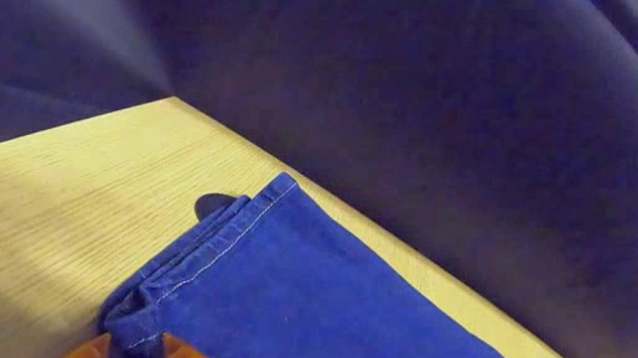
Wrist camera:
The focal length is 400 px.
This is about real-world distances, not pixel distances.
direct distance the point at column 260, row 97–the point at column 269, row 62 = 3.3 cm
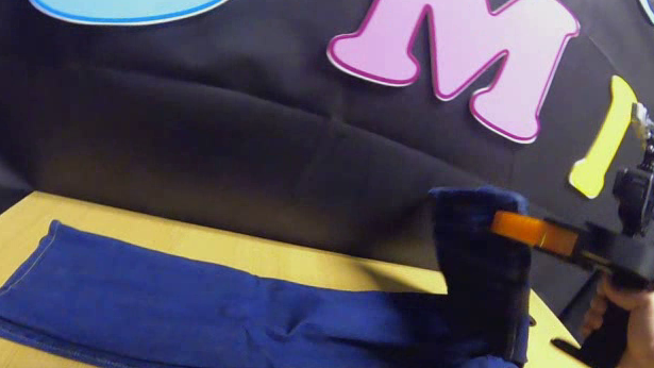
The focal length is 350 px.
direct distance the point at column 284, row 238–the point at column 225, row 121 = 23.1 cm
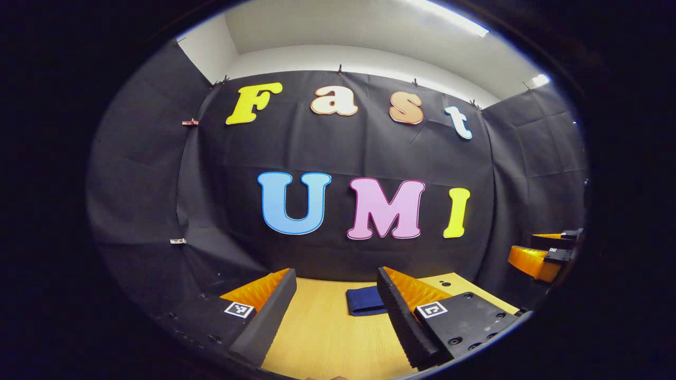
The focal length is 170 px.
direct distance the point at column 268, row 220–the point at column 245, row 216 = 12.3 cm
